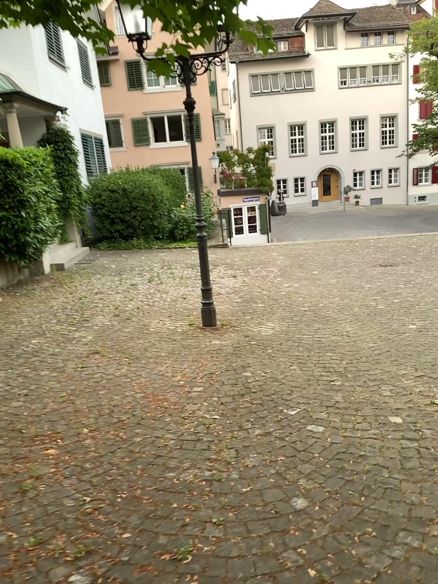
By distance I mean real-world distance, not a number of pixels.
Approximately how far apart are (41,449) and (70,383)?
3.74 ft

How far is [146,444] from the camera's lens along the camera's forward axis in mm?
3072

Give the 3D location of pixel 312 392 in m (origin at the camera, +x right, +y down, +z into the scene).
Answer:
(0.71, 0.78, 3.72)

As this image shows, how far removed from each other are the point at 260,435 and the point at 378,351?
196 centimetres

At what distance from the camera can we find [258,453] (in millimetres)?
2871

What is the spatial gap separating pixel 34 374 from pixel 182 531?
2759 mm

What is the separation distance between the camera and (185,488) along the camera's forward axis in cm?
258

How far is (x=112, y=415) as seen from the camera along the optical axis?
3539 mm

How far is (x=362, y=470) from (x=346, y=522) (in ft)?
1.48

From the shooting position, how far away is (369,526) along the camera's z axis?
219cm

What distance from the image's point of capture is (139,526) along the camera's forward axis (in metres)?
2.30

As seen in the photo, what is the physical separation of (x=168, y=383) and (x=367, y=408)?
162 cm

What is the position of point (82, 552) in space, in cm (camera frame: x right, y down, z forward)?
(-61, 116, 216)

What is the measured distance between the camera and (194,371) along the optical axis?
4.32 m

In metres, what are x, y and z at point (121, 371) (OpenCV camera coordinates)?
(-0.90, 0.74, 4.42)

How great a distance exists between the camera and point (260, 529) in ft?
7.28

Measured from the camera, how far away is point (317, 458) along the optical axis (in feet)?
9.10
